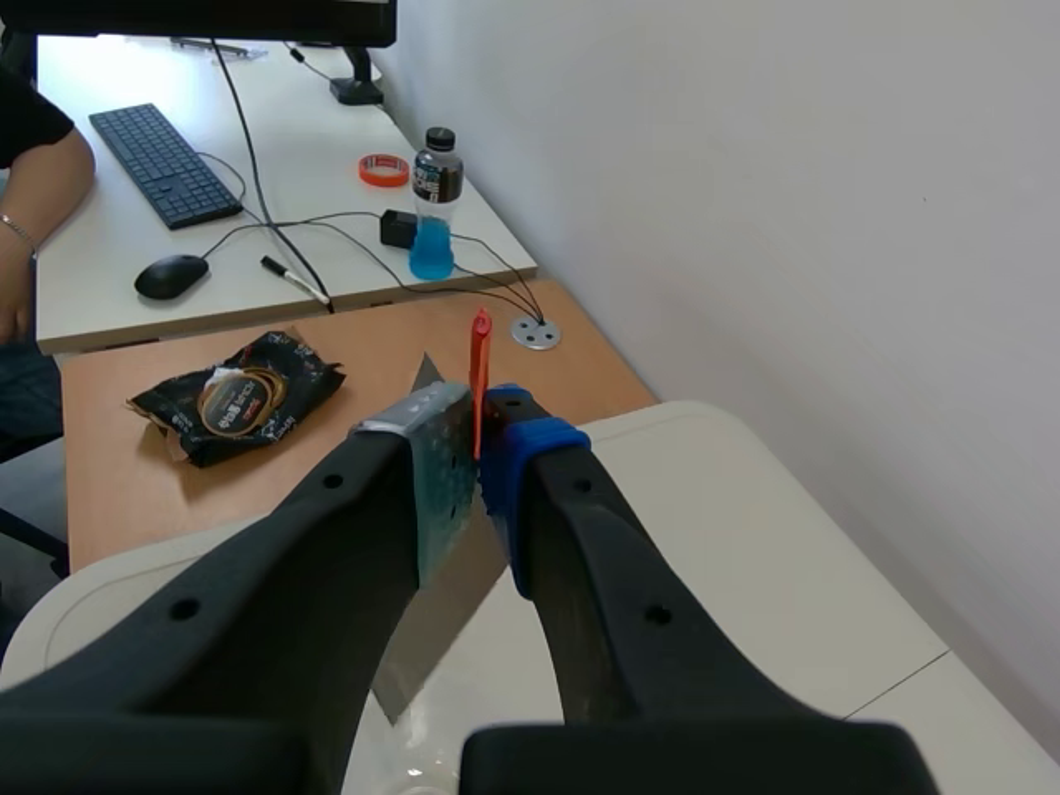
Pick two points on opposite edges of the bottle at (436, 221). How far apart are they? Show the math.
Actual span ≈ 22.5 cm
Edge pixels: (434, 279), (440, 128)
Apparent span = √((440 - 434)² + (279 - 128)²) = 151 px
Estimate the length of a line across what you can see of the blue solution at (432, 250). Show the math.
Actual span ≈ 9.2 cm
Edge pixels: (432, 217), (432, 279)
Apparent span = 279 - 217 = 62 px
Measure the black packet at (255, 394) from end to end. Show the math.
Actual span ≈ 18.8 cm
Edge pixels: (168, 436), (323, 362)
Apparent span = √((323 - 168)² + (436 - 362)²) = 172 px
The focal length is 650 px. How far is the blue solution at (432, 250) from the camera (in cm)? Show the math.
Depth = focal length · actual span / apparent span = 650 · 9.2 / 62 = 96.5 cm
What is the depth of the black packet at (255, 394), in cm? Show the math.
Depth = focal length · actual span / apparent span = 650 · 18.8 / 172 = 71.0 cm
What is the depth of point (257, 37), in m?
1.10
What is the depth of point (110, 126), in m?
1.13
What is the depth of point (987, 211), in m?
0.49
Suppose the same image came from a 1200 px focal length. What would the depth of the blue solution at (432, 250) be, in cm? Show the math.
Depth = focal length · actual span / apparent span = 1200 · 9.2 / 62 = 178.1 cm
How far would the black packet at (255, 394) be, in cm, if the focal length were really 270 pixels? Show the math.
Depth = focal length · actual span / apparent span = 270 · 18.8 / 172 = 29.5 cm
